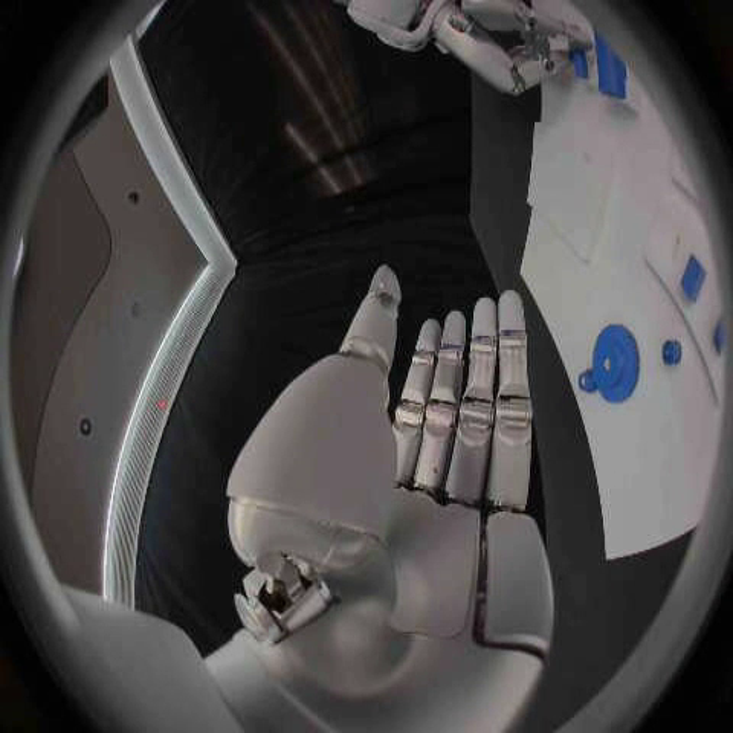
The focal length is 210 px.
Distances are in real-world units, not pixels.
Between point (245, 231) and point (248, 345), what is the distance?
0.907 metres

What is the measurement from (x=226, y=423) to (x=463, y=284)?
4.134 feet

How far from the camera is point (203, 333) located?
1306 millimetres

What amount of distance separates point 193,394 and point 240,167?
1267mm

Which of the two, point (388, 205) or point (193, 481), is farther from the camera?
point (388, 205)

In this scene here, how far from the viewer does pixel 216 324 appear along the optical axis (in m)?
1.304

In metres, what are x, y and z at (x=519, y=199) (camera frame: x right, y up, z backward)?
(0.275, 0.244, -0.270)

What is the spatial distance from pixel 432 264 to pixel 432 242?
0.545 ft

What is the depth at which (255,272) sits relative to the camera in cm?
142.8

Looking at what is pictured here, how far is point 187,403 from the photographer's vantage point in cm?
104.6

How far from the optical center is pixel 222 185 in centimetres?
108.6

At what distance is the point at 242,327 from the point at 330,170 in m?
0.965

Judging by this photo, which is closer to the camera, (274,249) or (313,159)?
(313,159)

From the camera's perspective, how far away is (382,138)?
2.814 ft

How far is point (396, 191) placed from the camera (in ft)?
3.559

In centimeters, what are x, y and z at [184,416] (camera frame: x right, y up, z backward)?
(-119.9, -25.8, -101.0)

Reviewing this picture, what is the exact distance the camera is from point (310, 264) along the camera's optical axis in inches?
48.77

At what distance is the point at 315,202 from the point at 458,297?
1.059 metres

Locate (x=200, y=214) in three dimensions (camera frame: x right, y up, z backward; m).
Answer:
(-1.317, 0.953, -1.137)

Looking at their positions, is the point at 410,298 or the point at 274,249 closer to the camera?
the point at 410,298

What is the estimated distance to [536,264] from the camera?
10.00 inches
